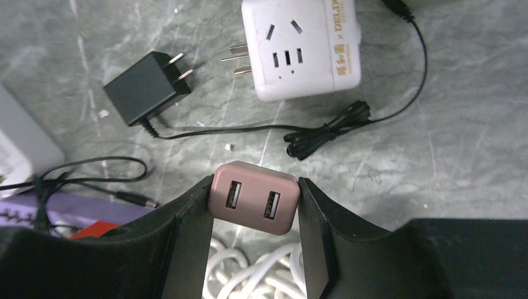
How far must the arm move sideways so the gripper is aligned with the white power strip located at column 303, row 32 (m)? right: 0.023 m
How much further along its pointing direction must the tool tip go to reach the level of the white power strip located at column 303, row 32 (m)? ~0.052 m
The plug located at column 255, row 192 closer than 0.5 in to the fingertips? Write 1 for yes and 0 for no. 0
